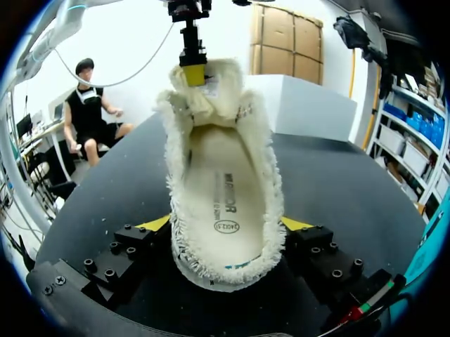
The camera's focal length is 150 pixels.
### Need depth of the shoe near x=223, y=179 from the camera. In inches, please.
5.4 in, roughly.

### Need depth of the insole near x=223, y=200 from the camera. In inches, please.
4.8 in, roughly.

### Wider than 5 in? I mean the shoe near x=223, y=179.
No.

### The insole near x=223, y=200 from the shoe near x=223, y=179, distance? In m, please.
It comes to 0.022 m.

